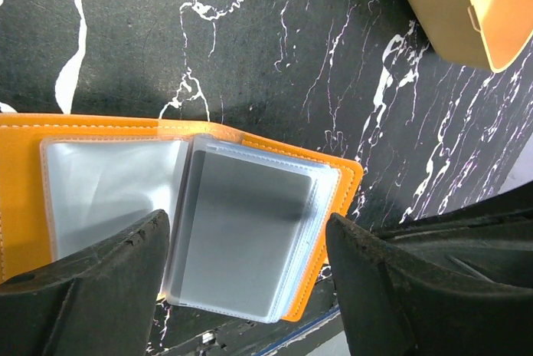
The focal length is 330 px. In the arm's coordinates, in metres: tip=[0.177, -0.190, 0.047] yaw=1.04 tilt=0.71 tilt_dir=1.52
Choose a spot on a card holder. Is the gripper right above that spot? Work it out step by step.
Card holder: at (44, 208)
Going straight down, the gripper lands at: (243, 212)
Gap right in the image ~ -0.072 m
Gap up in the image ~ 0.022 m
Image right, in the arm's axes = (cos(yaw), sin(yaw)) = (cos(1.04), sin(1.04)) = (0.506, 0.862)
Image up, in the arm's axes = (-sin(yaw), cos(yaw)) = (-0.862, 0.506)
Move = gap right * image right + gap up * image up = -0.072 * (0.506, 0.862) + 0.022 * (-0.862, 0.506) = (-0.055, -0.051) m
Target = tip + move = (0.177, -0.190) + (-0.055, -0.051) = (0.122, -0.241) m
Length of the move = sqrt((-0.055)**2 + (-0.051)**2) = 0.075 m
Lined up (within 0.02 m)? 0.075 >= 0.02, so no
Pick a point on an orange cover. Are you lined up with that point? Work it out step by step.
Orange cover: at (14, 133)
Going straight down, the gripper lands at: (243, 212)
Gap right in the image ~ -0.070 m
Gap up in the image ~ 0.050 m
Image right, in the arm's axes = (cos(yaw), sin(yaw)) = (cos(1.04), sin(1.04)) = (0.506, 0.862)
Image up, in the arm's axes = (-sin(yaw), cos(yaw)) = (-0.862, 0.506)
Move = gap right * image right + gap up * image up = -0.070 * (0.506, 0.862) + 0.050 * (-0.862, 0.506) = (-0.079, -0.035) m
Target = tip + move = (0.177, -0.190) + (-0.079, -0.035) = (0.098, -0.225) m
Length of the move = sqrt((-0.079)**2 + (-0.035)**2) = 0.086 m
Lined up (within 0.02 m)? 0.086 >= 0.02, so no
